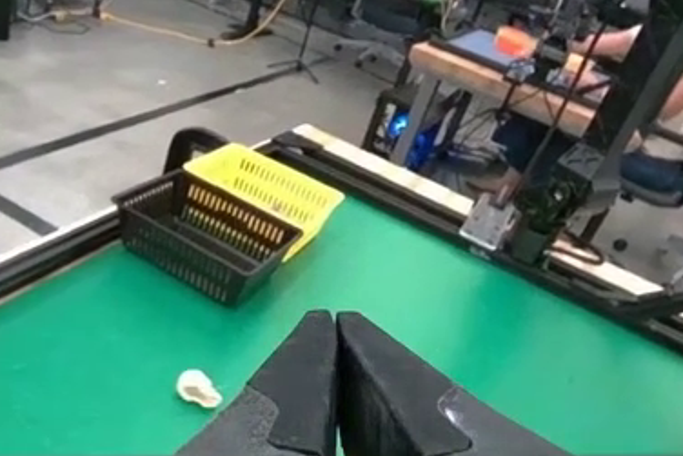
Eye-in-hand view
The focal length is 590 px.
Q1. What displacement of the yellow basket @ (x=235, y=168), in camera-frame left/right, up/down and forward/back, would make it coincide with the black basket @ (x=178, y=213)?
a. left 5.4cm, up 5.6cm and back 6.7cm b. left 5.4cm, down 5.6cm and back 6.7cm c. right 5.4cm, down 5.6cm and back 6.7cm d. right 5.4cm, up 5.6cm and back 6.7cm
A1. b. left 5.4cm, down 5.6cm and back 6.7cm

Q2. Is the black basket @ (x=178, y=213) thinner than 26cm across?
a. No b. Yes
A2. b. Yes

